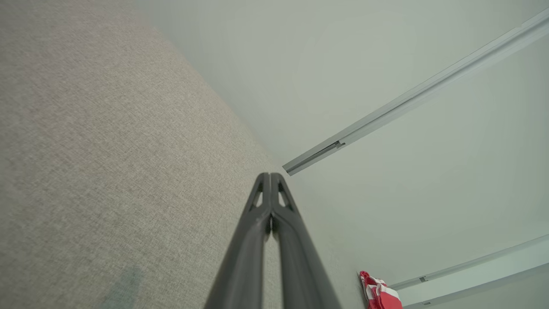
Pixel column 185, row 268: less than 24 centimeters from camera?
yes

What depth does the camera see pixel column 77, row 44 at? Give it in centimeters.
about 19.7 centimeters

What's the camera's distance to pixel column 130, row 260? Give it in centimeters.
about 14.5 centimeters

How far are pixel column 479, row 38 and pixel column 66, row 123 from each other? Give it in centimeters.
about 77.9 centimeters

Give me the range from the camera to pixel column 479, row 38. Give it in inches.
about 19.1 inches

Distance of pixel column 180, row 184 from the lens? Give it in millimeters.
about 210 millimeters

